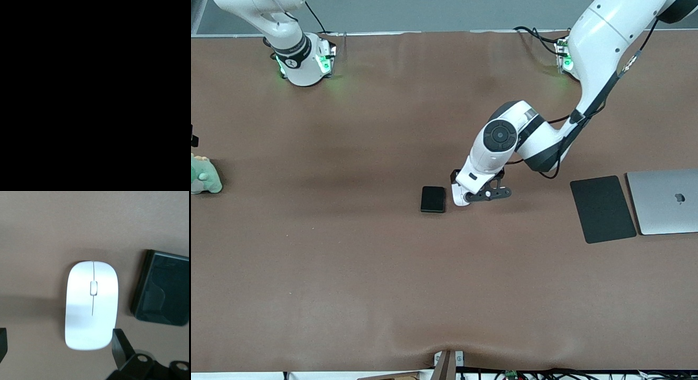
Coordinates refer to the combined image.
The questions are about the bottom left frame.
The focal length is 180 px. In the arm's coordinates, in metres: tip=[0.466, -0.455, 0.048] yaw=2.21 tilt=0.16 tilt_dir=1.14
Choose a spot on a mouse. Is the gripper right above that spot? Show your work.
Mouse: pixel (91, 305)
Going straight down, the gripper lands at: (58, 313)
Offset right in the picture ≈ 0.034 m
Offset up in the picture ≈ 0.019 m
Picture right, in the arm's axes = (cos(yaw), sin(yaw)) = (cos(2.21), sin(2.21)) = (-0.597, 0.803)
Picture up, in the arm's axes = (-sin(yaw), cos(yaw)) = (-0.803, -0.597)
Move = offset right · picture right + offset up · picture up = 0.034 · (-0.597, 0.803) + 0.019 · (-0.803, -0.597) = (-0.036, 0.016) m
Target = tip + move = (0.466, -0.455) + (-0.036, 0.016) = (0.430, -0.439) m
Length of the move = √((-0.036)² + 0.016²) = 0.039 m
Lined up (within 0.02 m)? 0.039 ≥ 0.02, so no
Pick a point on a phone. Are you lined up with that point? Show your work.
Phone: pixel (169, 287)
Going straight down, the gripper lands at: (58, 313)
Offset right in the picture ≈ 0.125 m
Offset up in the picture ≈ 0.031 m
Picture right, in the arm's axes = (cos(yaw), sin(yaw)) = (cos(2.21), sin(2.21)) = (-0.597, 0.803)
Picture up, in the arm's axes = (-sin(yaw), cos(yaw)) = (-0.803, -0.597)
Move = offset right · picture right + offset up · picture up = 0.125 · (-0.597, 0.803) + 0.031 · (-0.803, -0.597) = (-0.100, 0.082) m
Target = tip + move = (0.466, -0.455) + (-0.100, 0.082) = (0.366, -0.373) m
Length of the move = √((-0.100)² + 0.082²) = 0.129 m
Lined up (within 0.02 m)? 0.129 ≥ 0.02, so no
